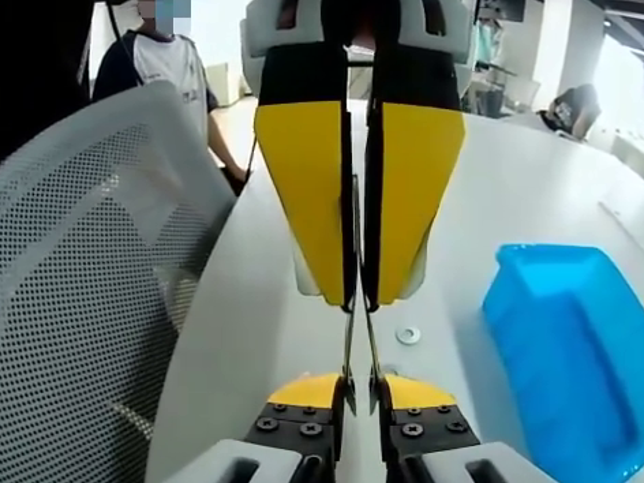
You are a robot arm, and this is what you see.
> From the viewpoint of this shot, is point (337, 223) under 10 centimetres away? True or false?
True
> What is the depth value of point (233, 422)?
13.1 centimetres
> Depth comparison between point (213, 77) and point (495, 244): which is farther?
Point (213, 77)
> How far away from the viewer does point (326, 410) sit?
7.8 centimetres
